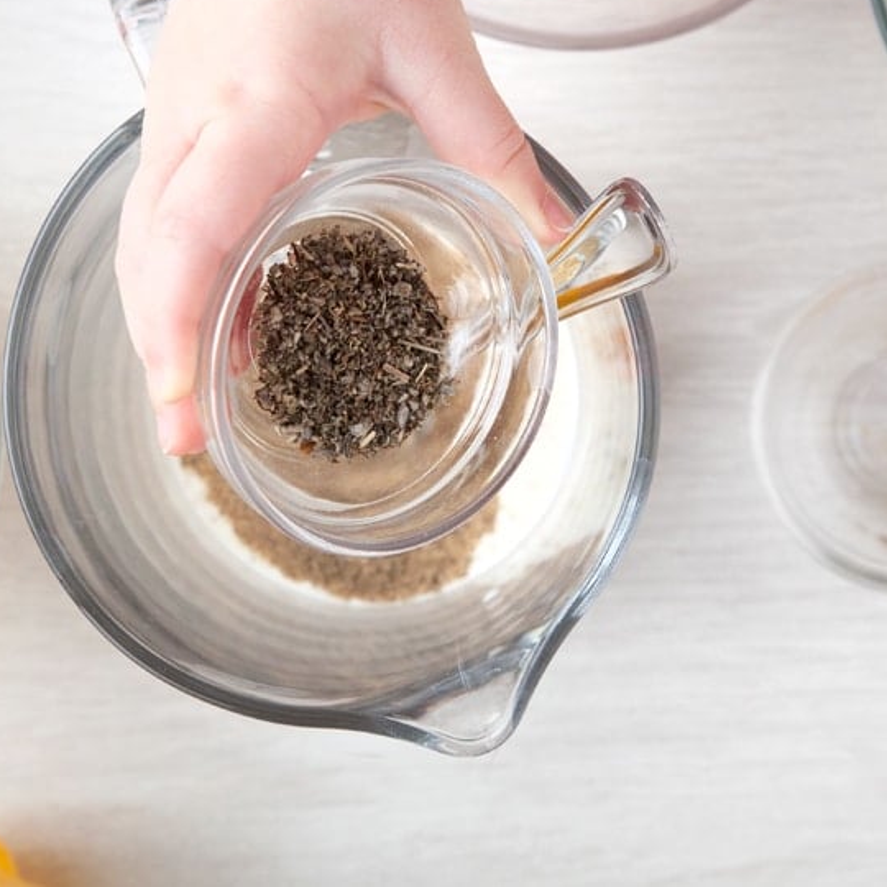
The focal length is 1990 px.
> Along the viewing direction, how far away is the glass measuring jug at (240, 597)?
45.5 cm.
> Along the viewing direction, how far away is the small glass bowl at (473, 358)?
41.2 cm.
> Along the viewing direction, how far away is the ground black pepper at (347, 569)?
45.5 cm.
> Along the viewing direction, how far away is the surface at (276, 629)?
45.0 cm.
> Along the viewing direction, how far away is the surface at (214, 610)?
44.9 cm.
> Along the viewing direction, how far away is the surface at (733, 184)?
47.6 cm.
